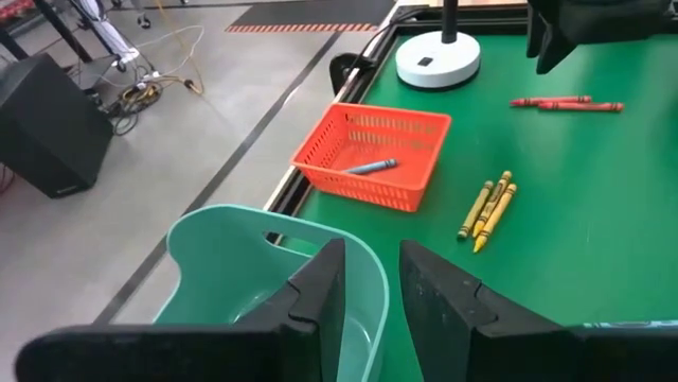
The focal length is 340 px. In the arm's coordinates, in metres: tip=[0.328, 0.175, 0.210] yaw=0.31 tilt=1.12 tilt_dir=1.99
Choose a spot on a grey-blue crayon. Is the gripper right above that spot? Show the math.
Grey-blue crayon: at (389, 163)
Where the gripper would land: below the picture
Offset right in the picture ~ 0.003 m
Offset up in the picture ~ 0.250 m
Picture right, in the arm's axes = (cos(yaw), sin(yaw)) = (cos(0.31), sin(0.31)) = (0.952, 0.305)
Picture up, in the arm's axes = (-sin(yaw), cos(yaw)) = (-0.305, 0.952)
Move = offset right * picture right + offset up * picture up = 0.003 * (0.952, 0.305) + 0.250 * (-0.305, 0.952) = (-0.073, 0.239) m
New position = tip + move = (0.328, 0.175) + (-0.073, 0.239) = (0.255, 0.414) m
Length of the move = sqrt((-0.073)**2 + 0.239**2) = 0.250 m
Lined up (within 0.02 m)? 0.250 >= 0.02, so no
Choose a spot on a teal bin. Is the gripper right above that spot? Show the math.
Teal bin: at (236, 268)
Where the gripper would land: below the picture
Offset right in the picture ~ -0.144 m
Offset up in the picture ~ 0.103 m
Picture right, in the arm's axes = (cos(yaw), sin(yaw)) = (cos(0.31), sin(0.31)) = (0.952, 0.305)
Picture up, in the arm's axes = (-sin(yaw), cos(yaw)) = (-0.305, 0.952)
Move = offset right * picture right + offset up * picture up = -0.144 * (0.952, 0.305) + 0.103 * (-0.305, 0.952) = (-0.169, 0.054) m
New position = tip + move = (0.328, 0.175) + (-0.169, 0.054) = (0.159, 0.229) m
Length of the move = sqrt((-0.169)**2 + 0.054**2) = 0.177 m
Lined up (within 0.02 m)? 0.177 >= 0.02, so no
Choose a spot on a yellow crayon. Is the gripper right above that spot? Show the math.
Yellow crayon: at (481, 240)
Where the gripper would land: below the picture
Offset right in the picture ~ 0.079 m
Offset up in the picture ~ 0.132 m
Picture right, in the arm's axes = (cos(yaw), sin(yaw)) = (cos(0.31), sin(0.31)) = (0.952, 0.305)
Picture up, in the arm's axes = (-sin(yaw), cos(yaw)) = (-0.305, 0.952)
Move = offset right * picture right + offset up * picture up = 0.079 * (0.952, 0.305) + 0.132 * (-0.305, 0.952) = (0.035, 0.150) m
New position = tip + move = (0.328, 0.175) + (0.035, 0.150) = (0.363, 0.325) m
Length of the move = sqrt(0.035**2 + 0.150**2) = 0.154 m
Lined up (within 0.02 m)? 0.154 >= 0.02, so no
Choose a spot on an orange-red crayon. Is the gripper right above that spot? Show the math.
Orange-red crayon: at (577, 99)
Where the gripper would land: below the picture
Offset right in the picture ~ 0.243 m
Offset up in the picture ~ 0.312 m
Picture right, in the arm's axes = (cos(yaw), sin(yaw)) = (cos(0.31), sin(0.31)) = (0.952, 0.305)
Picture up, in the arm's axes = (-sin(yaw), cos(yaw)) = (-0.305, 0.952)
Move = offset right * picture right + offset up * picture up = 0.243 * (0.952, 0.305) + 0.312 * (-0.305, 0.952) = (0.136, 0.371) m
New position = tip + move = (0.328, 0.175) + (0.136, 0.371) = (0.464, 0.546) m
Length of the move = sqrt(0.136**2 + 0.371**2) = 0.395 m
Lined up (within 0.02 m)? 0.395 >= 0.02, so no
